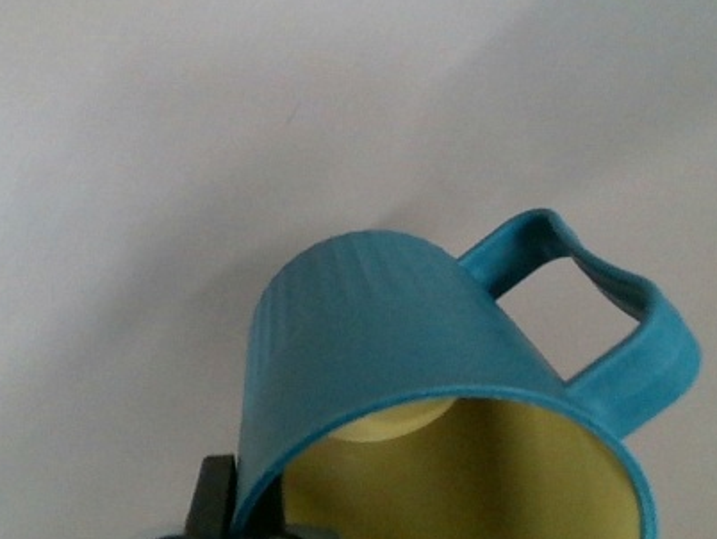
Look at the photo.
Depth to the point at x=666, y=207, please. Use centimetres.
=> Looks like 34.3 cm.
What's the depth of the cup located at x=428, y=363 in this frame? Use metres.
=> It's 0.130 m away.
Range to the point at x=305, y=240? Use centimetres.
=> It's 33.4 cm away.
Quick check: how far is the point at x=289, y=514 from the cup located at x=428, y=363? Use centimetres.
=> That's roughly 8.8 cm.
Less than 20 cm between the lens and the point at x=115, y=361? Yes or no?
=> No.
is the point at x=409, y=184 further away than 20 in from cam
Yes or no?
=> No.
